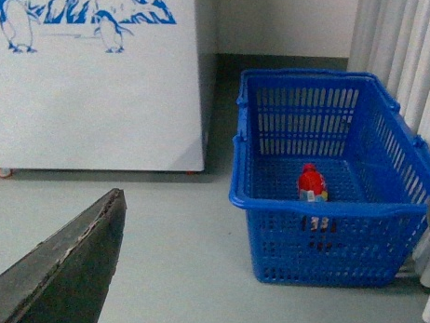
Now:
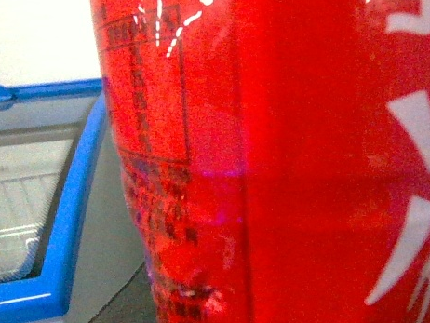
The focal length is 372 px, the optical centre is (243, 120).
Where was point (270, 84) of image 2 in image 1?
out of view
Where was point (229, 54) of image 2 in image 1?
out of view
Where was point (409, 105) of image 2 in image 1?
out of view
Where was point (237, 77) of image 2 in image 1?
out of view
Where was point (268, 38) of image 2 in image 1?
out of view
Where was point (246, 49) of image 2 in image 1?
out of view
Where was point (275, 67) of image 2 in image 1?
out of view
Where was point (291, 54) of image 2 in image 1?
out of view
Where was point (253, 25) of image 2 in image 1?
out of view
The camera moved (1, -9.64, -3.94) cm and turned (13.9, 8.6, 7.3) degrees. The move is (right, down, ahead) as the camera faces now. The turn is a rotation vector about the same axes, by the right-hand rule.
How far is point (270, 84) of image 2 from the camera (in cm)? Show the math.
In image 1: out of view, so can't triangulate
Depth ≈ 7.7 cm
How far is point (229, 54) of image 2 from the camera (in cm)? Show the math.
In image 1: out of view, so can't triangulate
Depth ≈ 7.8 cm
